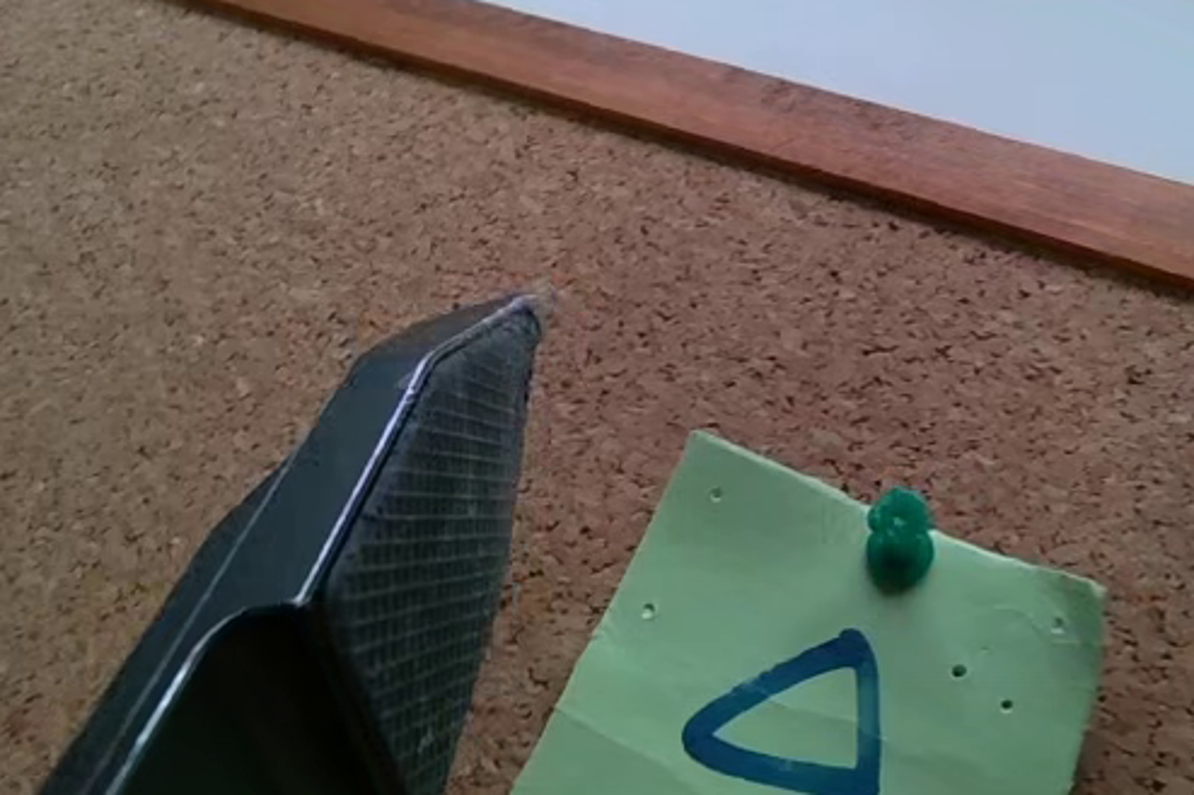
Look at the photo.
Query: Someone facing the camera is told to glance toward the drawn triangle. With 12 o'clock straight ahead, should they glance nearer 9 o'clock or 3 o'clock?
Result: 9 o'clock.
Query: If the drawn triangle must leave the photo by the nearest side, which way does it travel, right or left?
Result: Right.
